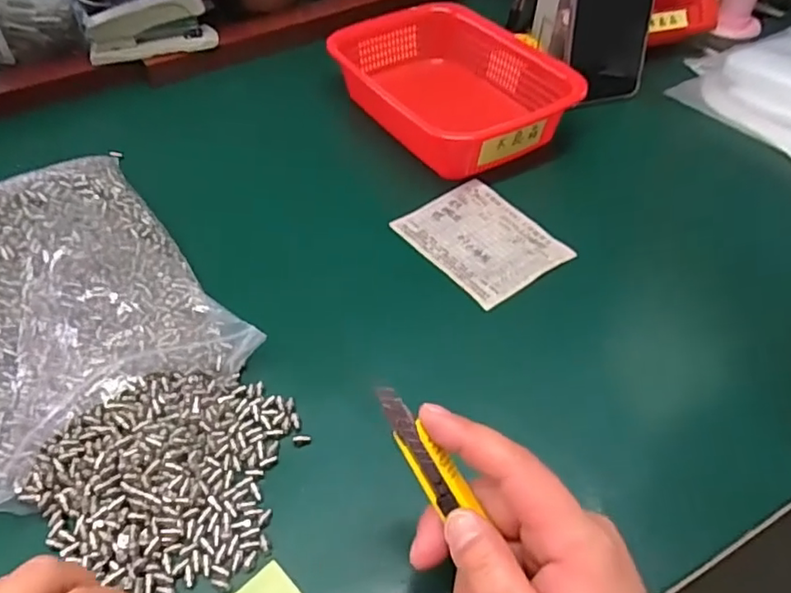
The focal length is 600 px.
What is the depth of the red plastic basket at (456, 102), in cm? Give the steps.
Edge pixels: (364, 20), (531, 152)
Physical size ≈ 19.4 cm
Apparent size = √((531 − 364)² + (152 − 20)²) = 213 px
Depth = focal length × physical size ÷ apparent size = 600 × 19.4 ÷ 213 = 54.6 cm
